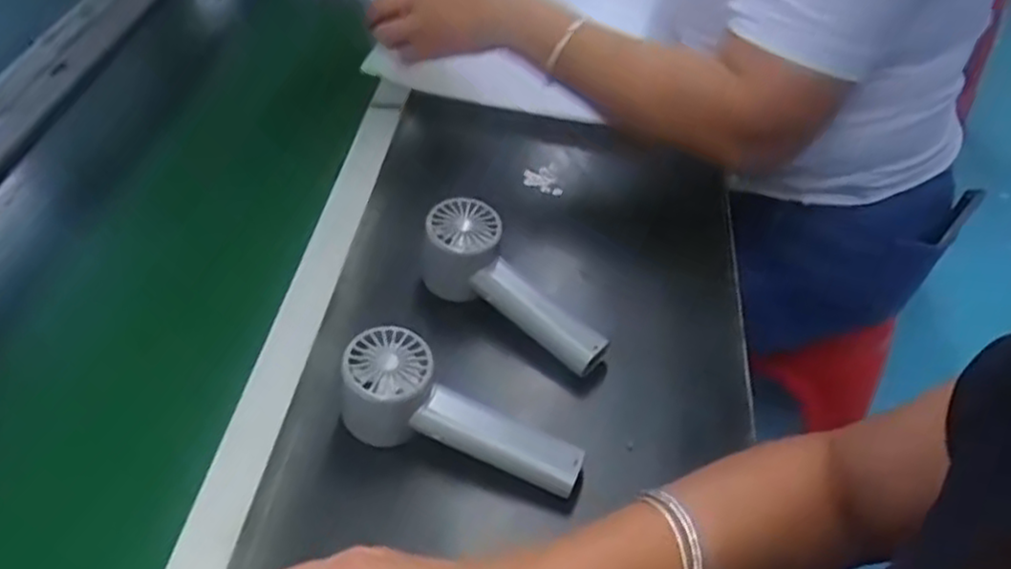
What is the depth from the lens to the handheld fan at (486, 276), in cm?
54.2
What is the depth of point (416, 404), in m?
0.442
